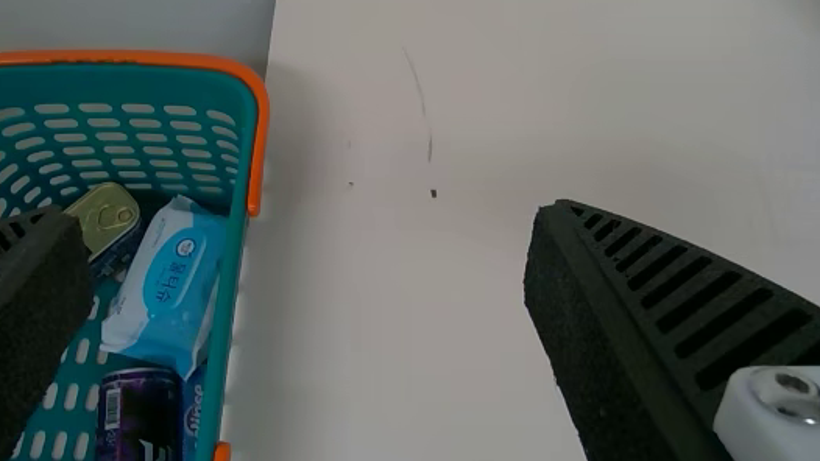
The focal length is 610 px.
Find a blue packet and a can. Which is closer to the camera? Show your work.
Blue packet: pixel (170, 278), depth: about 49.5 cm
Can: pixel (137, 458), depth: about 42.4 cm
Comparison: 42.4 < 49.5
Closer to the camera: can
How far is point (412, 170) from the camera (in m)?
0.43
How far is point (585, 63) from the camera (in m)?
0.48
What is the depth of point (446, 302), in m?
0.39
